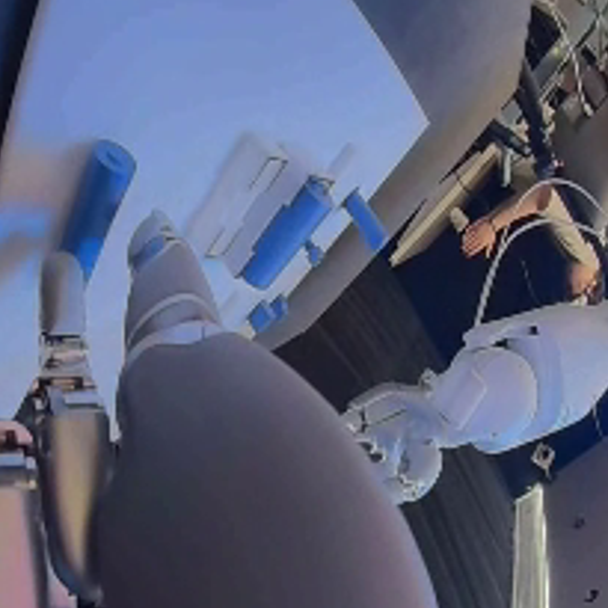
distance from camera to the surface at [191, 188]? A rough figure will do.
approximately 17 centimetres

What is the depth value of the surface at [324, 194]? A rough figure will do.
approximately 22 centimetres

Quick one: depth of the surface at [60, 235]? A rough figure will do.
approximately 12 centimetres

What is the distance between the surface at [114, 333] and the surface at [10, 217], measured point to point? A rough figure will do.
approximately 11 centimetres

